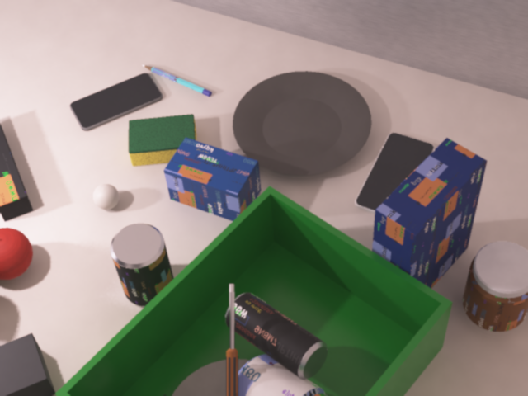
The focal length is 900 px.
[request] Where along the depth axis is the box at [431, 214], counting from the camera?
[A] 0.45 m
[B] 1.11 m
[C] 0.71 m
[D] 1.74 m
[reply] [B]
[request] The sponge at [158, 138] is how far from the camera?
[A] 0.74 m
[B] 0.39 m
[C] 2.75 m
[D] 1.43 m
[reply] [D]
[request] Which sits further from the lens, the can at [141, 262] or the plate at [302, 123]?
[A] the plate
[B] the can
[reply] [A]
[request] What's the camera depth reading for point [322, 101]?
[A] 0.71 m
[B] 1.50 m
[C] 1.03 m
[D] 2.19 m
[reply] [B]
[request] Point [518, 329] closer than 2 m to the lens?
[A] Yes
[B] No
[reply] [A]
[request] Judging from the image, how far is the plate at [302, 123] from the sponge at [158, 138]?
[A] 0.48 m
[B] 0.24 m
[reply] [B]
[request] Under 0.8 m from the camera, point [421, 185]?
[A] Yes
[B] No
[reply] [B]
